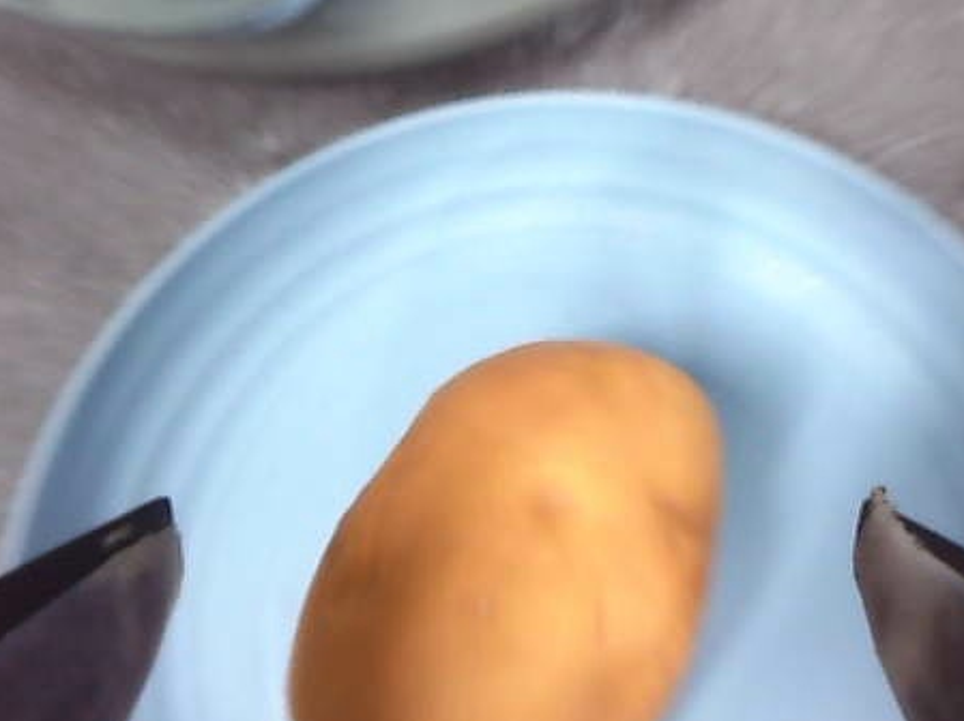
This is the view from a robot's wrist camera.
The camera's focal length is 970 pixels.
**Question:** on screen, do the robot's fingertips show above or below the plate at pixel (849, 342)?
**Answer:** Below.

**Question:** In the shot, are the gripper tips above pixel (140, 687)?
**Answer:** Yes.

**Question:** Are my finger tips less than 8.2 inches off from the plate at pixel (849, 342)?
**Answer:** Yes.

